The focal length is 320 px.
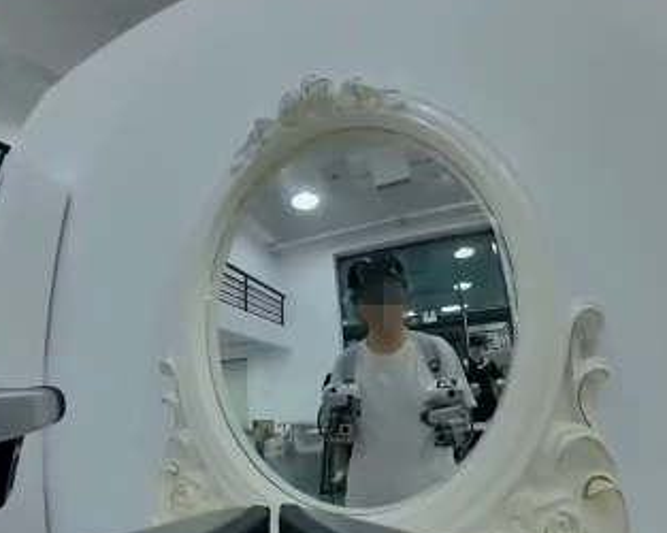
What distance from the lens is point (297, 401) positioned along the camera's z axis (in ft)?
1.407

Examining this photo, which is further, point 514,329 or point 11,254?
point 11,254

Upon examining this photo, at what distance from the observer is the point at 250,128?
63.9 centimetres

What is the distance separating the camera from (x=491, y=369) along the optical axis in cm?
34.3

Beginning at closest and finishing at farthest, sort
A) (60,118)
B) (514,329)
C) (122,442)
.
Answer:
(514,329) < (122,442) < (60,118)

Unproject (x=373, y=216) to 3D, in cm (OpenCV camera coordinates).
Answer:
(6.0, -7.5, 49.7)

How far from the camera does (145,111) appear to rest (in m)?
0.919

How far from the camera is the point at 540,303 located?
33.0 centimetres

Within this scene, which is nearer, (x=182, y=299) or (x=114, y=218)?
(x=182, y=299)

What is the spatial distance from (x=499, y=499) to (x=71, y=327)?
1042 mm

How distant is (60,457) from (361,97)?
3.657ft

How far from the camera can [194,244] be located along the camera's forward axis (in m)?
0.549

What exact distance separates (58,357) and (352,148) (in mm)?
960

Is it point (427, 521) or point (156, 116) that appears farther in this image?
point (156, 116)

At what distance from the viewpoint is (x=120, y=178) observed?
84.3cm

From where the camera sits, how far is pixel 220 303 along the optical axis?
1.766ft

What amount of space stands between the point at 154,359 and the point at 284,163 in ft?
1.459

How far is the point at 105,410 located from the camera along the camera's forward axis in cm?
57.2

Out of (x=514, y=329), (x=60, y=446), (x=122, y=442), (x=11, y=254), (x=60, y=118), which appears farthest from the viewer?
(x=60, y=118)

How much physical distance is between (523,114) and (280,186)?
1.285ft

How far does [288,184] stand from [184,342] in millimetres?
326

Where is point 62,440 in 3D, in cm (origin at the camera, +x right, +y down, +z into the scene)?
(-74.9, 44.5, 61.1)

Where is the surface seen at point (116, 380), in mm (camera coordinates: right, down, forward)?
(-482, 234, 583)
